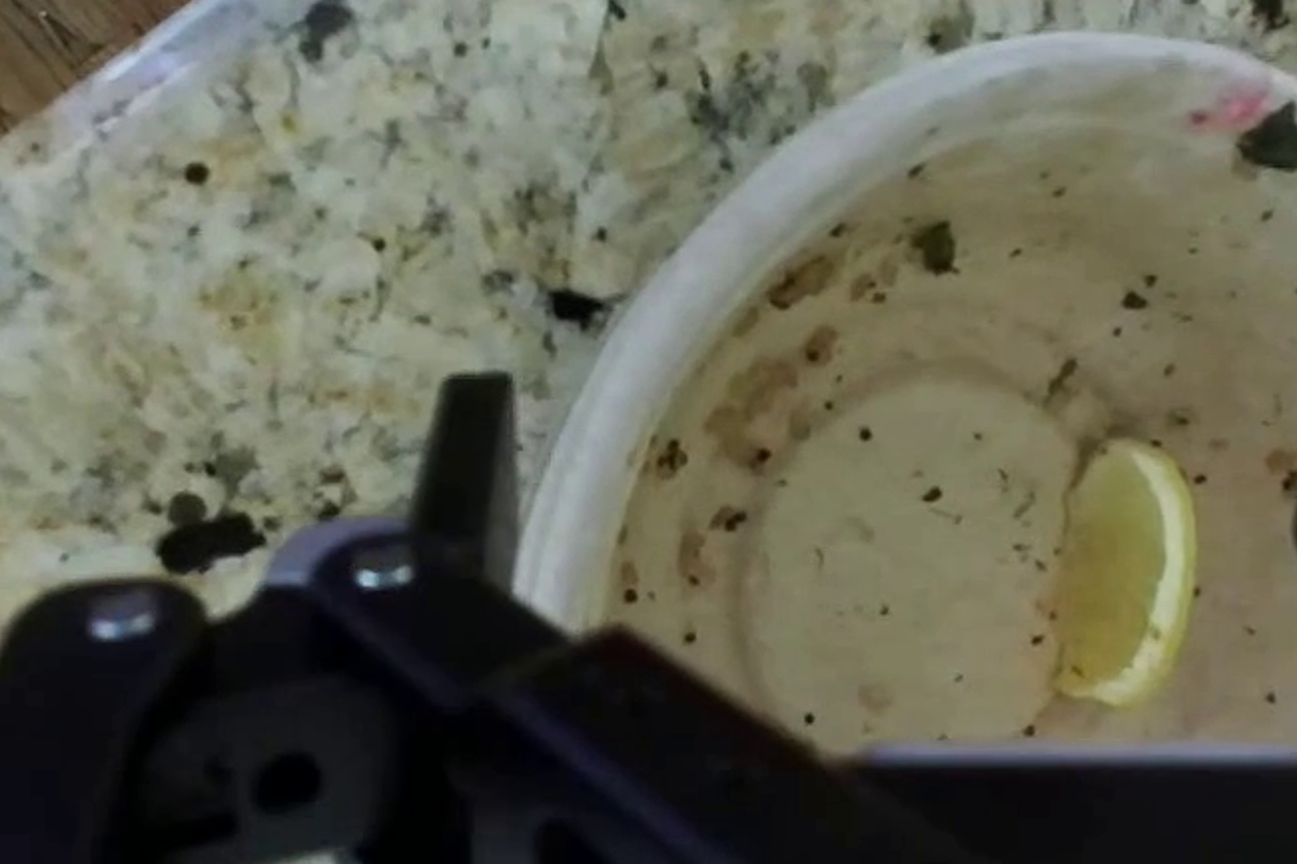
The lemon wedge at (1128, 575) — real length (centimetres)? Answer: 5.4 cm
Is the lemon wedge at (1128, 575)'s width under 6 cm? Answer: Yes
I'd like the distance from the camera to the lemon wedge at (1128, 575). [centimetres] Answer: 28.8 cm
